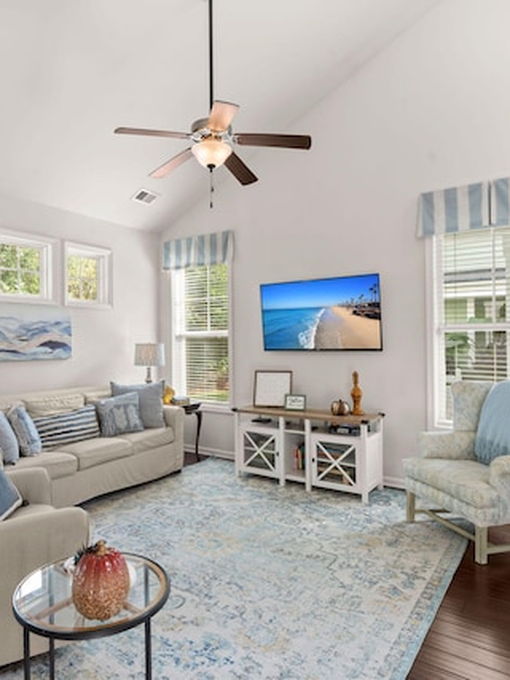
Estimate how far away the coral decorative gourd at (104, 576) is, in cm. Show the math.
Edge pixels: (100, 540), (100, 621)
Actual span ≈ 24.6 cm
Span in pixels = 621 − 540 = 81 px
Focal length ≈ 500 px
Distance = focal length × actual span ÷ span in pixels = 500 × 24.6 ÷ 81 = 151.9 cm
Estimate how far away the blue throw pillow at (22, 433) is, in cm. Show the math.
Edge pixels: (15, 405), (34, 456)
Actual span ≈ 41.5 cm
Span in pixels = √((34 − 15)² + (456 − 405)²) = 54 px
Distance = focal length × actual span ÷ span in pixels = 500 × 41.5 ÷ 54 = 384.3 cm
